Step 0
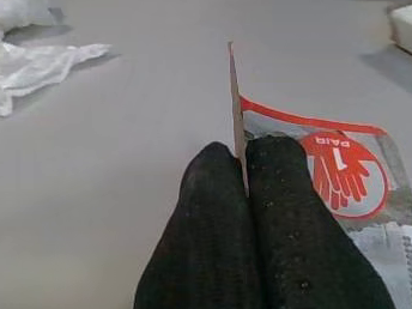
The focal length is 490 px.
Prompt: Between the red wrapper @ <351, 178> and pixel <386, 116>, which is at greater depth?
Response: Pixel <386, 116>

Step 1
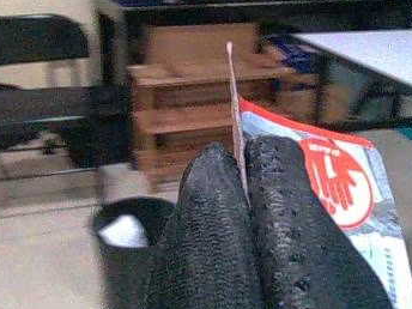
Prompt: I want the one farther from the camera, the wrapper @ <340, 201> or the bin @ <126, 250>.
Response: The bin

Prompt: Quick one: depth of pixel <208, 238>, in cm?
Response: 6.7 centimeters

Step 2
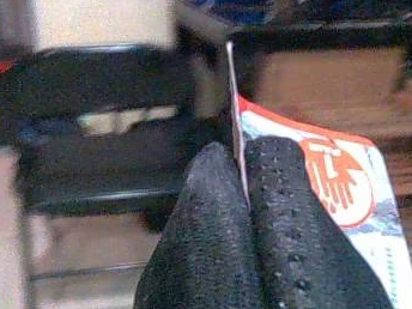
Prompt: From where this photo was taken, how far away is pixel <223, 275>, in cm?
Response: 6.3 centimeters

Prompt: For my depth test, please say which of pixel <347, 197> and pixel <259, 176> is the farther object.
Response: Pixel <347, 197>

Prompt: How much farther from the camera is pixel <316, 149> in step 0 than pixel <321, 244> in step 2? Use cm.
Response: 6.5 centimeters

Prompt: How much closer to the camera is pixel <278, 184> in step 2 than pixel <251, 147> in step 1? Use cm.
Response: 2.3 centimeters

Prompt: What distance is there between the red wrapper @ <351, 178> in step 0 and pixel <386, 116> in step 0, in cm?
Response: 9.7 centimeters

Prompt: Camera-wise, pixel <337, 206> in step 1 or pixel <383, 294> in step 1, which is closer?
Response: Pixel <383, 294> in step 1

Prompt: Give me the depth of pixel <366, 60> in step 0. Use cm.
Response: 25.0 centimeters

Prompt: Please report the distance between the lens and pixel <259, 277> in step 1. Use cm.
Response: 6.5 centimeters

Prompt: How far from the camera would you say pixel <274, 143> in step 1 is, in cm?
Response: 10.4 centimeters

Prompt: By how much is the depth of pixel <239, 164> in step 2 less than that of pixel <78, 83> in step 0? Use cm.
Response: 17.4 centimeters

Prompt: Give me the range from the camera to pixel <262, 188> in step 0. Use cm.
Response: 8.2 centimeters

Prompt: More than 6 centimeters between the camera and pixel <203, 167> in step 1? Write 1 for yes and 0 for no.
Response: 1

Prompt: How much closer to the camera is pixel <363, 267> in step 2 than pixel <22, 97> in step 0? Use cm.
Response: 19.9 centimeters

